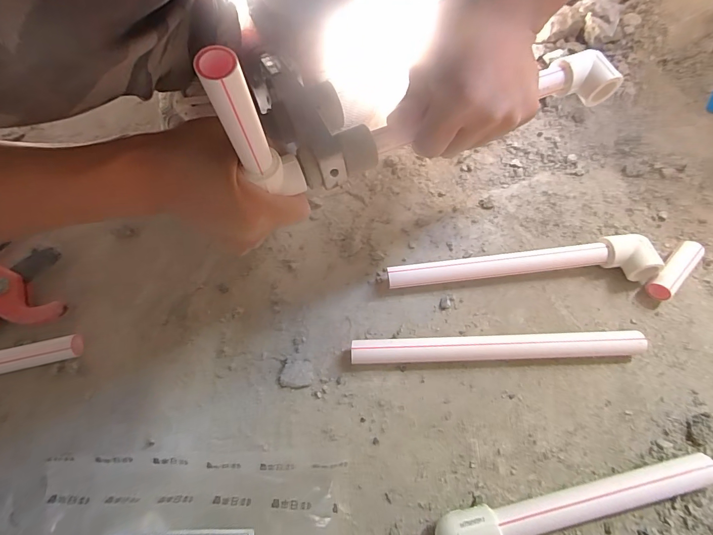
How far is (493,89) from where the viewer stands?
0.243 m

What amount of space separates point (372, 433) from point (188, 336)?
19.0 centimetres

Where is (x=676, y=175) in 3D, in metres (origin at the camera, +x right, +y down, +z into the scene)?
(0.347, -0.100, 0.402)

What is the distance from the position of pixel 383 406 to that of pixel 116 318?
265mm

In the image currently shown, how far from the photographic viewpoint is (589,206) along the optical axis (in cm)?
39.4

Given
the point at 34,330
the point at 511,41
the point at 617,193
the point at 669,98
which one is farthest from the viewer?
the point at 669,98

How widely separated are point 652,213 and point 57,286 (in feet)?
1.982

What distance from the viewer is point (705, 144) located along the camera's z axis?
0.427m

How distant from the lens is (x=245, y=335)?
34.7 centimetres

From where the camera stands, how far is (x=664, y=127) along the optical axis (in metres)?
0.449

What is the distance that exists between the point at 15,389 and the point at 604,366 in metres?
0.511

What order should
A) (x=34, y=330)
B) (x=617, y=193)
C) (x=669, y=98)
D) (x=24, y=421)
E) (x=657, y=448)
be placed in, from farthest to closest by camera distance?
(x=669, y=98)
(x=617, y=193)
(x=34, y=330)
(x=24, y=421)
(x=657, y=448)

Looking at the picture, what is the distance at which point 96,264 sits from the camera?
37.8 centimetres

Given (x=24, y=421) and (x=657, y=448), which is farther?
(x=24, y=421)

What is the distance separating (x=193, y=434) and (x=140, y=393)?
0.064 meters

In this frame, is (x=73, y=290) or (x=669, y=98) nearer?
(x=73, y=290)

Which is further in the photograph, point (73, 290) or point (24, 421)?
point (73, 290)

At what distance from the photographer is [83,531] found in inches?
10.19

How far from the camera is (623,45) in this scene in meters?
0.485

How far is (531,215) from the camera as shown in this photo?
1.279 feet

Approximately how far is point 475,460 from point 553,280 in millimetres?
181

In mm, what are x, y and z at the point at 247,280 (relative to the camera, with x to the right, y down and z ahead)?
(-109, 13, 370)

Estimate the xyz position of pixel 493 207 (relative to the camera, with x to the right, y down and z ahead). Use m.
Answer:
(0.149, -0.066, 0.402)
